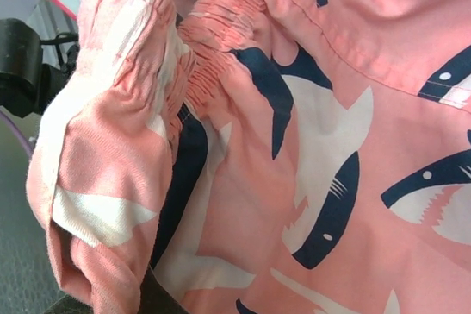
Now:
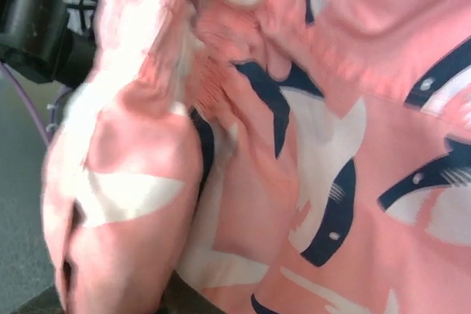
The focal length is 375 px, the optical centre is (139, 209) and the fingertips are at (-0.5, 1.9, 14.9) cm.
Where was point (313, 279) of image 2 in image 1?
[304, 282]
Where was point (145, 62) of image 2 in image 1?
[122, 68]
